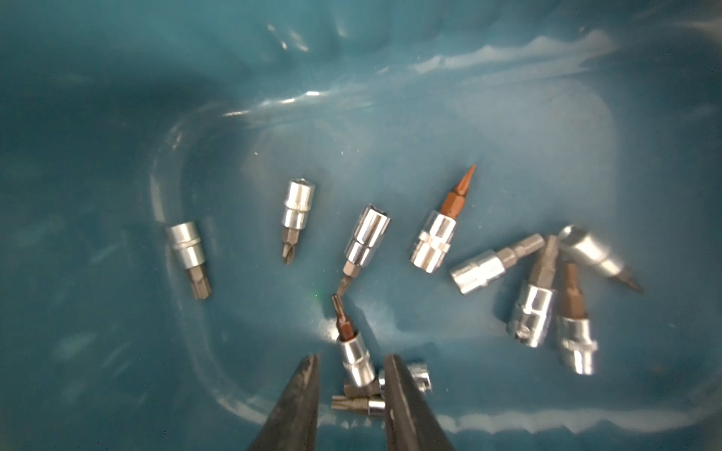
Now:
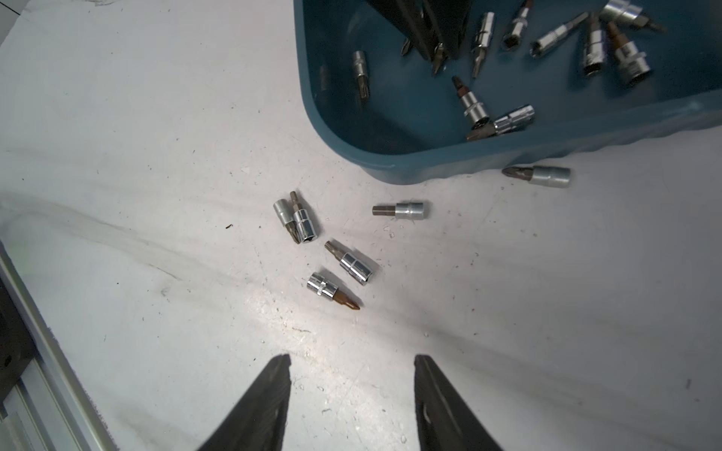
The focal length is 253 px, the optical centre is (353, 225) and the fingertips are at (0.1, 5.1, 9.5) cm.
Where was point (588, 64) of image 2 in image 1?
[519, 339]
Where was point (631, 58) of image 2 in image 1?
[577, 347]
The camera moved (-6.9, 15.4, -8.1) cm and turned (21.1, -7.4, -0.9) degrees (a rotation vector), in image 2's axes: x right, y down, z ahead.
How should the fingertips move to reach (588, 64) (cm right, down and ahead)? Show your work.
Match in image 1: (519, 339)
Lens distortion: small
Corrected for the turn = (519, 339) rotated by (-21.1, 7.4, 0.9) degrees = (635, 514)
Shift in y = 514 - 64 = 450 px
Pixels from centre = 514 - 225 = 289 px
Depth = (focal length * move down - pixels from centre * move ahead) / shift = (253 * 15.4 - 289 * (-8.1)) / 450 = (3896.2 - (-2340.9)) / 450 = 6237.1 / 450 = 13.9 cm
Right of the camera ≈ 13.0 cm
Down from the camera ≈ -8.3 cm
From the fingertips = (right, down, depth) - fingertips = (13.0, -8.3, 13.9) - (0.1, 5.1, 9.5) = (12.9, -13.4, 4.4) cm
Is that point where the fingertips would close? no
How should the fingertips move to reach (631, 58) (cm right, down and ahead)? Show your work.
Match in image 1: (577, 347)
Lens distortion: small
Corrected for the turn = (577, 347) rotated by (-21.1, 7.4, 0.9) degrees = (742, 543)
Shift in y = 543 - 58 = 485 px
Pixels from centre = 543 - 225 = 318 px
Depth = (focal length * move down - pixels from centre * move ahead) / shift = (253 * 15.4 - 318 * (-8.1)) / 485 = (3896.2 - (-2575.8)) / 485 = 6472 / 485 = 13.3 cm
Right of the camera ≈ 14.7 cm
Down from the camera ≈ -8.2 cm
From the fingertips = (right, down, depth) - fingertips = (14.7, -8.2, 13.3) - (0.1, 5.1, 9.5) = (14.6, -13.3, 3.8) cm
Is that point where the fingertips would close? no
